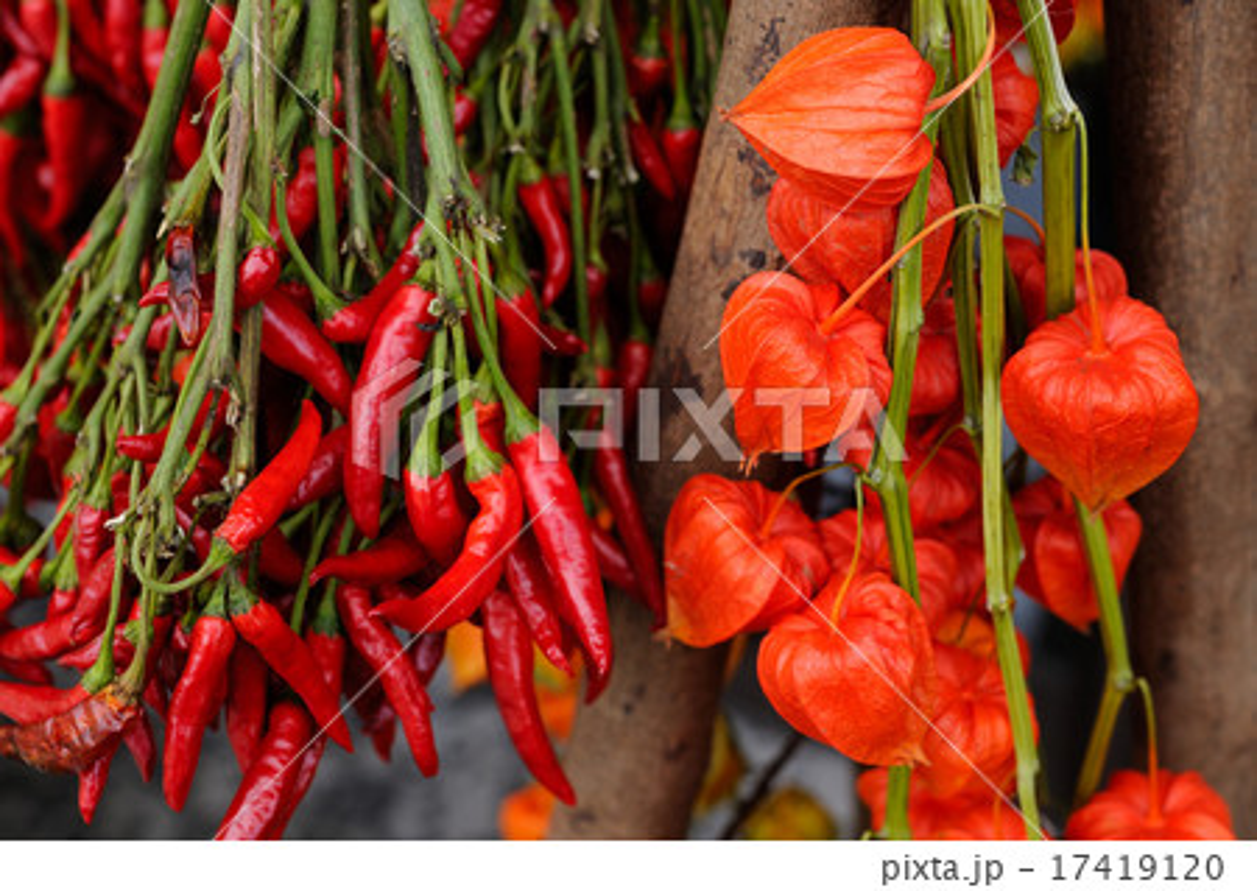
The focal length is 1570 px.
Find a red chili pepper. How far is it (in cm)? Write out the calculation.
Position in the image: (565, 543)
Edge pixels: (534, 420), (601, 688)
Size in the image = sqrt((601 - 534)^2 + (688 - 420)^2) = 276 px
Physical size: about 6.8 cm
Depth = focal length * physical size / size in the image = 1570 * 6.8 / 276 = 38.7 cm
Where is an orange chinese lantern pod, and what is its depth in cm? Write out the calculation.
Position in the image: (1101, 400)
Edge pixels: (1099, 303), (1104, 506)
Size in the image = sqrt((1104 - 1099)^2 + (506 - 303)^2) = 203 px
Physical size: about 4.7 cm
Depth = focal length * physical size / size in the image = 1570 * 4.7 / 203 = 36.3 cm
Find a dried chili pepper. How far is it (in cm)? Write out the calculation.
Position in the image: (375, 395)
Edge pixels: (358, 526), (412, 286)
Size in the image = sqrt((412 - 358)^2 + (526 - 286)^2) = 246 px
Physical size: about 5.9 cm
Depth = focal length * physical size / size in the image = 1570 * 5.9 / 246 = 37.7 cm
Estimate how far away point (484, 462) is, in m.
0.380
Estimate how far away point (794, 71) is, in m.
0.353
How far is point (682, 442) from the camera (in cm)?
44.3
